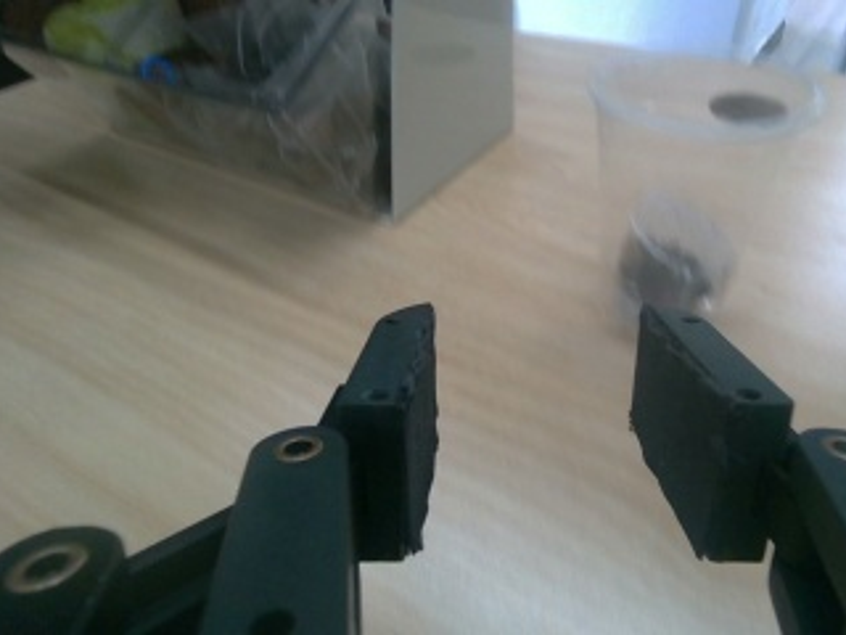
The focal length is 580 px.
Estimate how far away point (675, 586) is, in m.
0.160
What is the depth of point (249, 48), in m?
0.302
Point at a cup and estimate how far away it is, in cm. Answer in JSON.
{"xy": [678, 154], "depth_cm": 17.3}
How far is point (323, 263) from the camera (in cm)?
27.7
